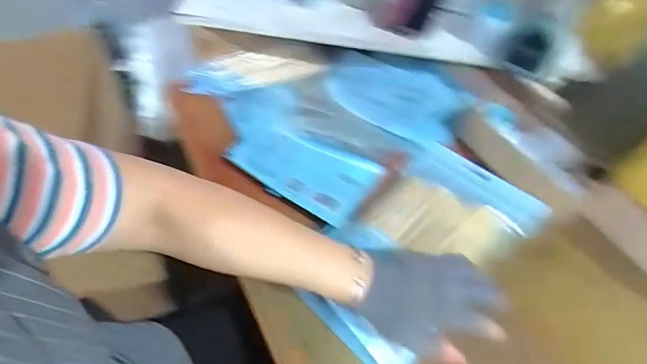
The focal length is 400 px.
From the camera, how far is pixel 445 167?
0.636 metres

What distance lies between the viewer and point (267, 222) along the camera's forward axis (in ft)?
1.229

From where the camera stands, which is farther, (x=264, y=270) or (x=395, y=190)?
(x=395, y=190)

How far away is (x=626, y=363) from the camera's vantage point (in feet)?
1.671

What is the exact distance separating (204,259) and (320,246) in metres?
0.106

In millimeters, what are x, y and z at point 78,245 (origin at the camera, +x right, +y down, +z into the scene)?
(-177, 45, 282)

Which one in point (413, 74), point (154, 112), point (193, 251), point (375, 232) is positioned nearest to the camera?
point (193, 251)

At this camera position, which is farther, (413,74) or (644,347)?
(413,74)

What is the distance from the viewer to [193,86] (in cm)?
70.0

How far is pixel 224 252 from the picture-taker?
1.150ft

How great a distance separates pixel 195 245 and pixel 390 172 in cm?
37.5

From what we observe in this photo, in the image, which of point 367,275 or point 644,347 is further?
point 644,347

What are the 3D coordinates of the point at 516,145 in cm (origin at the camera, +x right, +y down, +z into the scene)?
(29.1, -5.6, 62.0)

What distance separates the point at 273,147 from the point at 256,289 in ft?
0.758

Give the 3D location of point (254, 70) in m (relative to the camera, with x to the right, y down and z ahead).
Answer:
(-0.128, -0.207, 0.732)

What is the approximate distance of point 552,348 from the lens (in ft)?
1.746

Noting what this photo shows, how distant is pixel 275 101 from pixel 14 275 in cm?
52.9

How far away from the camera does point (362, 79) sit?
0.738 metres

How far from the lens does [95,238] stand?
0.941ft

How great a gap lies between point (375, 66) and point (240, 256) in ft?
1.597

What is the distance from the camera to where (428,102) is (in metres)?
0.716

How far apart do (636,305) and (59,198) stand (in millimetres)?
634

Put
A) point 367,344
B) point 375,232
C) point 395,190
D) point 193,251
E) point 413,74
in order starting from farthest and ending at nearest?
point 413,74 > point 395,190 > point 375,232 > point 367,344 > point 193,251
